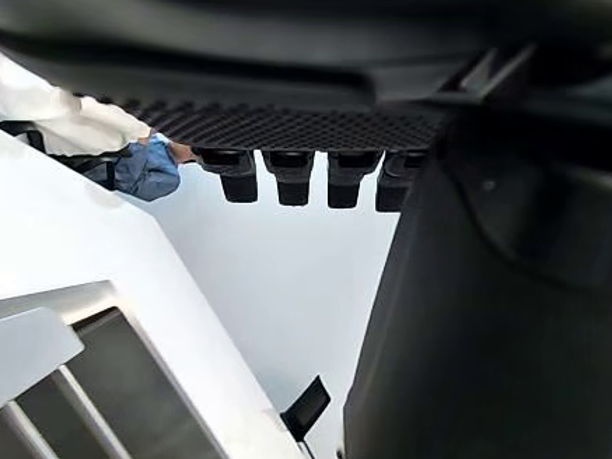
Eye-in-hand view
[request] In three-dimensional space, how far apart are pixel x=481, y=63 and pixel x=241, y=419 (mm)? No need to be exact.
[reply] 622 mm
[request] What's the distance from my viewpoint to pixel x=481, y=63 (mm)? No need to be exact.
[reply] 49 mm
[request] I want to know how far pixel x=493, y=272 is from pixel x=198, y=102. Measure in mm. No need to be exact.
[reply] 47 mm
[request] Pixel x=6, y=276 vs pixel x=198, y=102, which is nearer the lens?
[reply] pixel x=198, y=102
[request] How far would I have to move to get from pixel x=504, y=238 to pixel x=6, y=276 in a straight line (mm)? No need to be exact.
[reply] 261 mm
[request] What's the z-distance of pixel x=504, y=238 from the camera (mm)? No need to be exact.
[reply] 46 mm
